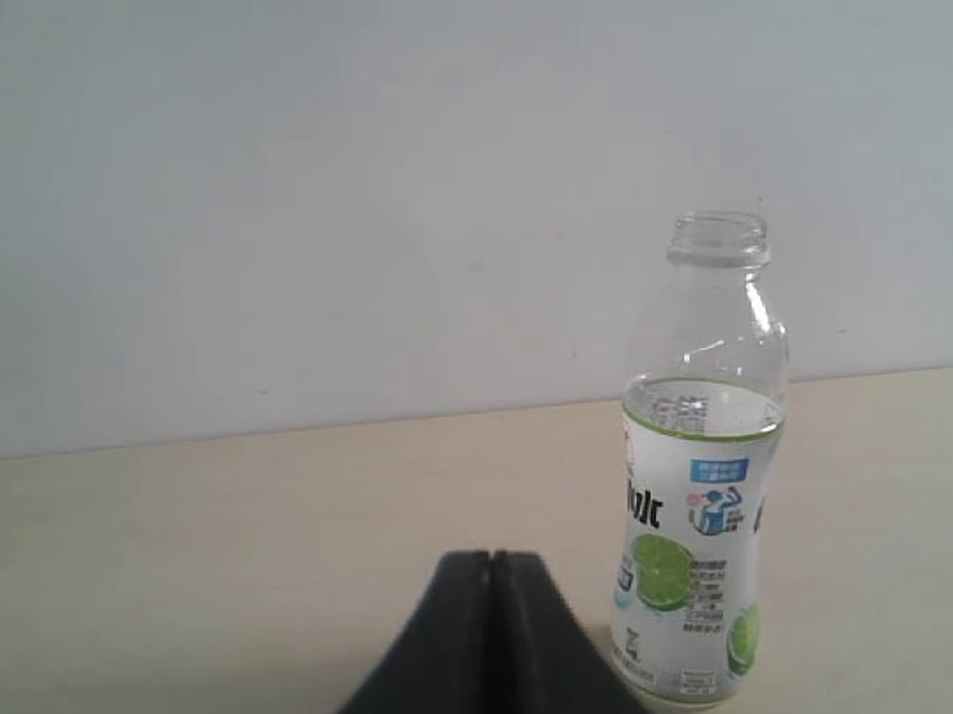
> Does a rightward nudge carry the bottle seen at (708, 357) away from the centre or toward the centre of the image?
away from the centre
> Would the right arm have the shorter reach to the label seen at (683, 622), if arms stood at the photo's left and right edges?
yes
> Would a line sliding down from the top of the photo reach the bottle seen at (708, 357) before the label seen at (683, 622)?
yes
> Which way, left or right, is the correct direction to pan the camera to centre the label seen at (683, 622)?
right
